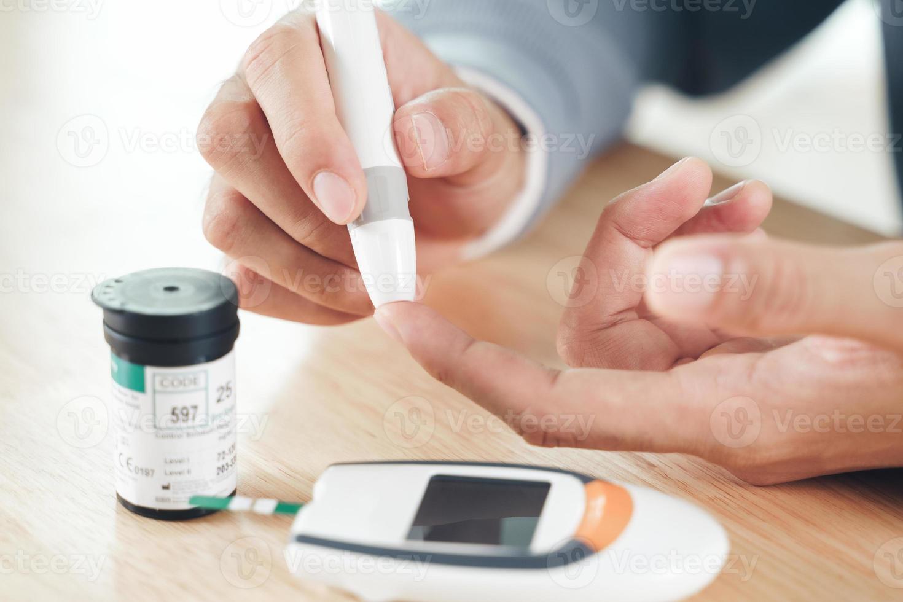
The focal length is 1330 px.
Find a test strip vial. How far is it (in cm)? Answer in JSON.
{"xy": [171, 387], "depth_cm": 28.6}
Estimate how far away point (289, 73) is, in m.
0.345
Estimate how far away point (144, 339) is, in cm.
28.3
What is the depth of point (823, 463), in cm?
31.8
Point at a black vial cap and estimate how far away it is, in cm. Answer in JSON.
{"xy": [169, 316], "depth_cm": 28.0}
